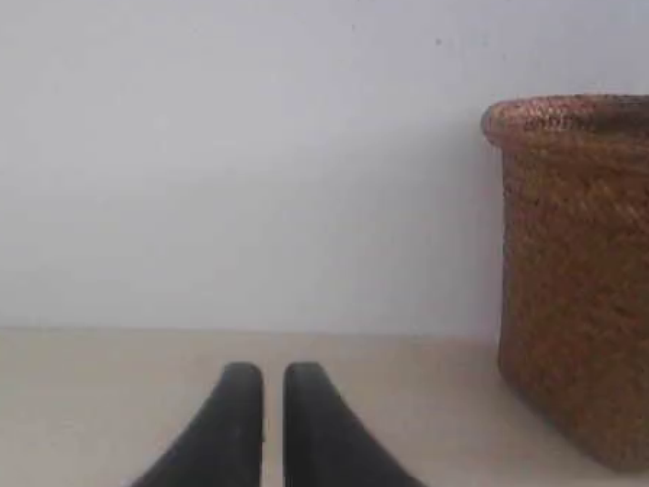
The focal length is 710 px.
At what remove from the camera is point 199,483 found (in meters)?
0.074

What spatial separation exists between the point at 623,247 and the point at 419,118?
0.780 feet

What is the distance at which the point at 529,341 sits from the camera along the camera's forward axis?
22.41 inches

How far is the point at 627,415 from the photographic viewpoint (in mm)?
507

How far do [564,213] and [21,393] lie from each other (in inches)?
17.72

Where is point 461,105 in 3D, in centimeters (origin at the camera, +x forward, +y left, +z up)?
(64.9, -12.2, 12.4)

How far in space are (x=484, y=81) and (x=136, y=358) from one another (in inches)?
15.83

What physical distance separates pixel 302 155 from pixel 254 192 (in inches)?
2.24

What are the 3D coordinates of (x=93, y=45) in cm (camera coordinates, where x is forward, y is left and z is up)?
(62.4, 20.5, 17.5)

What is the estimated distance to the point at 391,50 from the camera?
633 mm

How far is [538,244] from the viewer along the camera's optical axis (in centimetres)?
52.8

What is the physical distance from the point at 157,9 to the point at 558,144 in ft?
1.173

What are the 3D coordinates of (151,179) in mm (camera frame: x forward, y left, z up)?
(664, 163, 61)

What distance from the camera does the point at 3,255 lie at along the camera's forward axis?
68.4 centimetres

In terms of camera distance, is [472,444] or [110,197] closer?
[472,444]

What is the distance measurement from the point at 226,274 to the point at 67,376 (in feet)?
0.573

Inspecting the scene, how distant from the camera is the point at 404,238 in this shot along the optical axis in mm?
688

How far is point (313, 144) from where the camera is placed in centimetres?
65.7

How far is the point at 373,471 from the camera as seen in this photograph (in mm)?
77

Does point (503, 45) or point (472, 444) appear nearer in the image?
point (472, 444)

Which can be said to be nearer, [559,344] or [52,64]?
[559,344]
